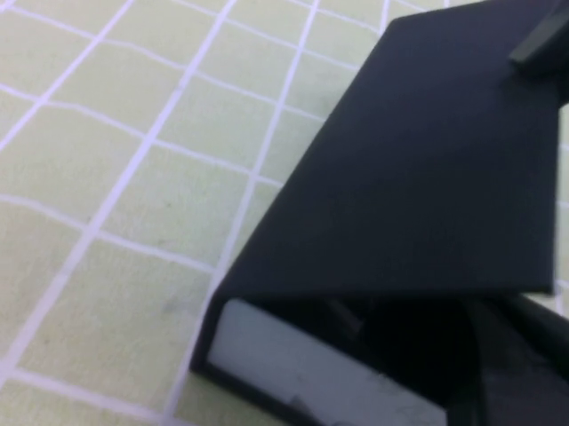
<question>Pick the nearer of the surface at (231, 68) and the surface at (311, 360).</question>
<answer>The surface at (311, 360).</answer>
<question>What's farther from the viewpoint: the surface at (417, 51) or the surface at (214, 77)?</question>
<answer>The surface at (214, 77).</answer>
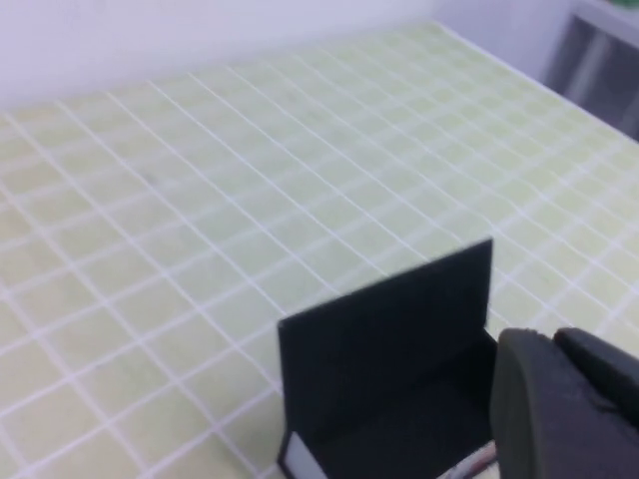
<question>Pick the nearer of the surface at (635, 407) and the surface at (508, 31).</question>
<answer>The surface at (635, 407).</answer>
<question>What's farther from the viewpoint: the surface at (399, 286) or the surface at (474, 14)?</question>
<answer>The surface at (474, 14).</answer>
